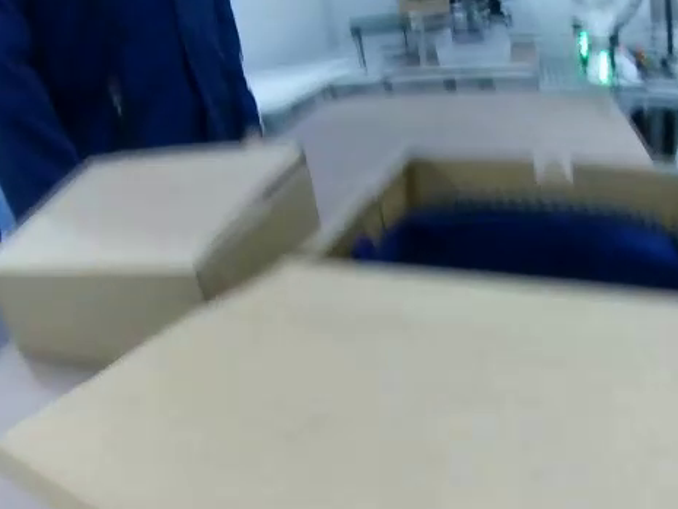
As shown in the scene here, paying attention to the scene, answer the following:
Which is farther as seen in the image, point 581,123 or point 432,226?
point 581,123

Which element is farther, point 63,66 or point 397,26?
point 397,26

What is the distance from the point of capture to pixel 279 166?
39.6 cm

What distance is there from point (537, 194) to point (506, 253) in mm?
145

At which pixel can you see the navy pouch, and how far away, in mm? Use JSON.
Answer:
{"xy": [546, 239], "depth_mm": 262}

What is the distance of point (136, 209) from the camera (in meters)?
0.38

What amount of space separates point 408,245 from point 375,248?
2.2 cm

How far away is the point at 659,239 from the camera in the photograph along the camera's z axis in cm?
24.2

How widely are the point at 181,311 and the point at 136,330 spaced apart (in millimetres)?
49

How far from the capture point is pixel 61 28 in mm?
564

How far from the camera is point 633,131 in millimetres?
679

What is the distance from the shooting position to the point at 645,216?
1.142ft

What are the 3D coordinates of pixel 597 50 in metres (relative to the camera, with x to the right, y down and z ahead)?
(1.050, -0.855, 1.891)

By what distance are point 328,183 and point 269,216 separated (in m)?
0.28

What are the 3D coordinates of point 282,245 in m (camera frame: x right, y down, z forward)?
(-0.042, -0.007, 0.394)

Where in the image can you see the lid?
[443,425]

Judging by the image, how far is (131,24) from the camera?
619 mm

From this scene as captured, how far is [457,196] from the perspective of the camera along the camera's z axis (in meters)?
0.42

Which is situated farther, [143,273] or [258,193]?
[258,193]
